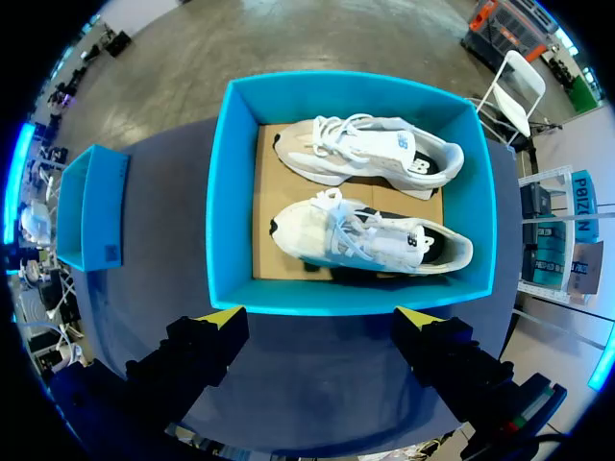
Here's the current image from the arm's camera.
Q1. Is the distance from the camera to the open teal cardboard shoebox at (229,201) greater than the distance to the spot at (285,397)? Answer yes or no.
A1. no

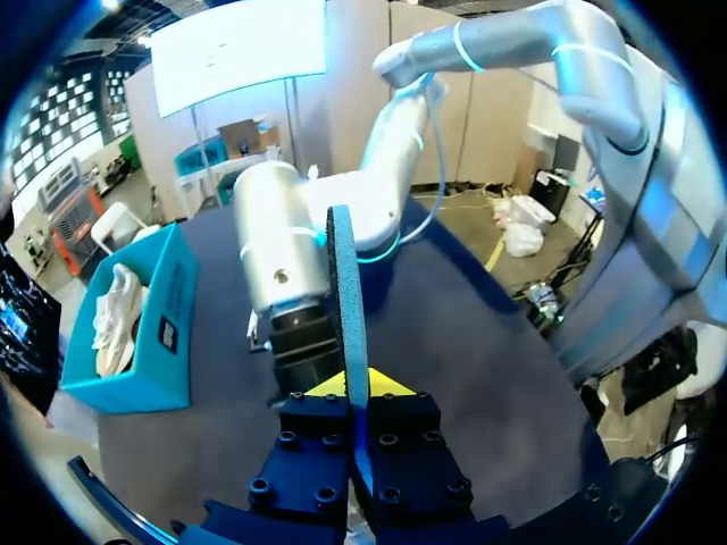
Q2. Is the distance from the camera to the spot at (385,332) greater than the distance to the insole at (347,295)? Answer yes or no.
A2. yes

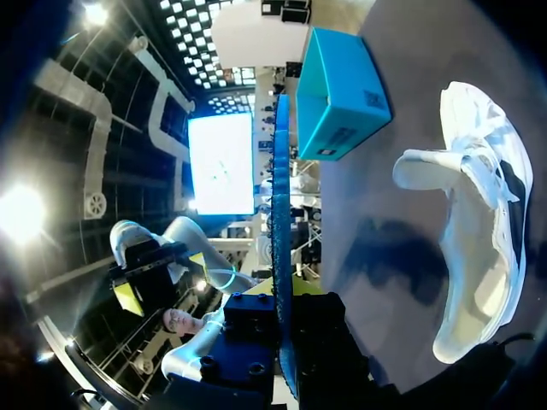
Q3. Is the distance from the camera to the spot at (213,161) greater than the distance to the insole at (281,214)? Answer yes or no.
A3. yes

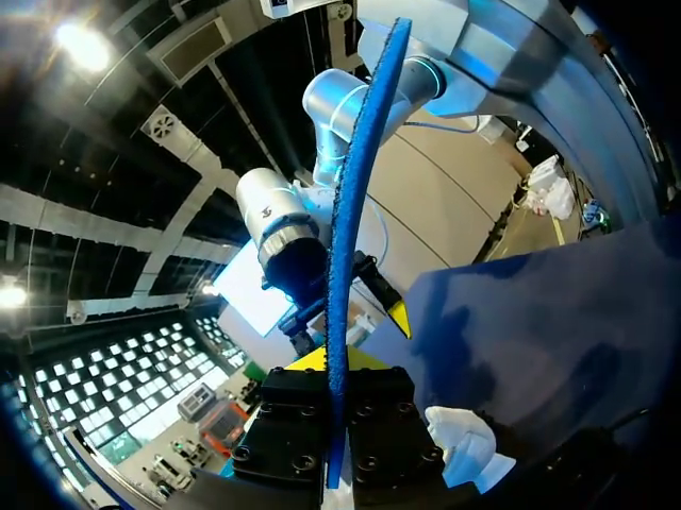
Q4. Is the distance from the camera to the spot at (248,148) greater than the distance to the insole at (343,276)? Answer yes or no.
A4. yes

